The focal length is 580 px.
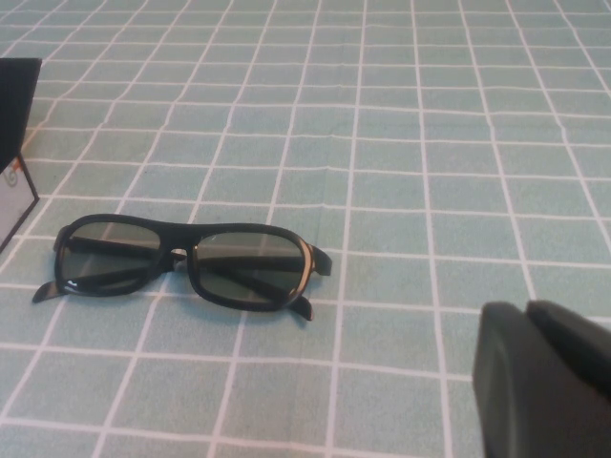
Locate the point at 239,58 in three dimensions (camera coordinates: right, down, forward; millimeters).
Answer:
(-61, -174, 553)

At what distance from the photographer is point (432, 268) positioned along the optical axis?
1.071 ft

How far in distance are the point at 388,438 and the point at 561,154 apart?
25.5cm

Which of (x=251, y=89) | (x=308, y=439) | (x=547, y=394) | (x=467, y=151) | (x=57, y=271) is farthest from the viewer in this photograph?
(x=251, y=89)

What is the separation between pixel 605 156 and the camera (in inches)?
15.76

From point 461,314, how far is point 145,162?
9.93 inches

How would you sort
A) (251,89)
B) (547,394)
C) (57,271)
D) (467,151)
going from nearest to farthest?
(547,394) → (57,271) → (467,151) → (251,89)

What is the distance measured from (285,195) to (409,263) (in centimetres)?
10.1

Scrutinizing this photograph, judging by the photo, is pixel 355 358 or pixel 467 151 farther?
pixel 467 151

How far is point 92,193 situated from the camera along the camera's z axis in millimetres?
400

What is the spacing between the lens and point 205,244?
1.064 ft

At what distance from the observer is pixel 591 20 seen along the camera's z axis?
577 millimetres

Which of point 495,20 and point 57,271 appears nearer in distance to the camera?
point 57,271

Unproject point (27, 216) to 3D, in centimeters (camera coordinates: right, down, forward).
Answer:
(-18.1, -1.7, 38.3)

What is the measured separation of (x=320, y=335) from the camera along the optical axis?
295 mm

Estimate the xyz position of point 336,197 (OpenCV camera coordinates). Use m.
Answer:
(0.022, -0.029, 0.381)

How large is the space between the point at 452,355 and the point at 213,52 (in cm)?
40.6

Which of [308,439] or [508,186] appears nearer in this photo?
[308,439]

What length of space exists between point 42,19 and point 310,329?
1.827ft

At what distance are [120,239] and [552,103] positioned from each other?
34.0 centimetres

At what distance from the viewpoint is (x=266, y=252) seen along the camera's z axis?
32.0 cm

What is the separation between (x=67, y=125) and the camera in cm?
47.2

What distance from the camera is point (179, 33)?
1.987ft
